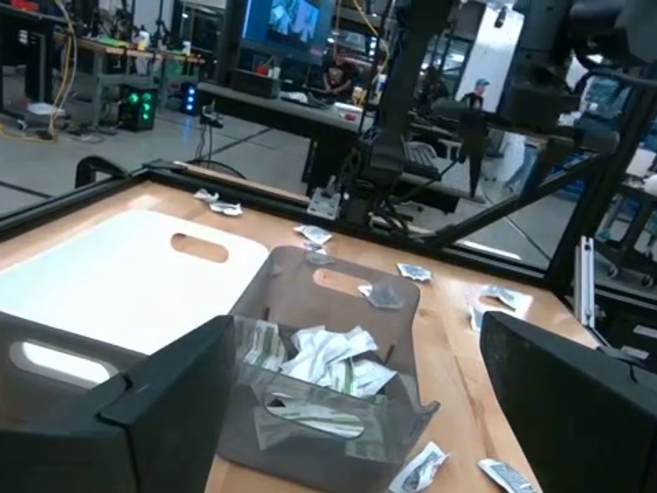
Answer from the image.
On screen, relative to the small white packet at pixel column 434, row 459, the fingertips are higher.
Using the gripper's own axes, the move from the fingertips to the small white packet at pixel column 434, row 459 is 0.076 m to the right, 0.195 m down and 0.152 m forward.
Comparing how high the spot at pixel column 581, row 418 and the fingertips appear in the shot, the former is lower.
